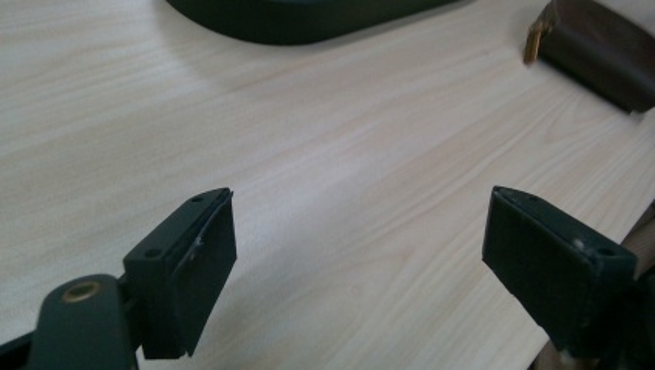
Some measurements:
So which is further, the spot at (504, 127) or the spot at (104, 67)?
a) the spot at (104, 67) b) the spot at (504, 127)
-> b) the spot at (504, 127)
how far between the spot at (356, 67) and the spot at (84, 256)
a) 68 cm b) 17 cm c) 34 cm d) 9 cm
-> b) 17 cm
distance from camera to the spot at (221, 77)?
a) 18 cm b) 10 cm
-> a) 18 cm
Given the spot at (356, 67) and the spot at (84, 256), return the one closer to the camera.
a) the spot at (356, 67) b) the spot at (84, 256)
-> b) the spot at (84, 256)
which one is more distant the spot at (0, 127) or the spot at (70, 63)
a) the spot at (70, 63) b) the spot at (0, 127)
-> a) the spot at (70, 63)
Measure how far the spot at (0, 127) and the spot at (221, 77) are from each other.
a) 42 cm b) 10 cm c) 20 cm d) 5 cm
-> b) 10 cm
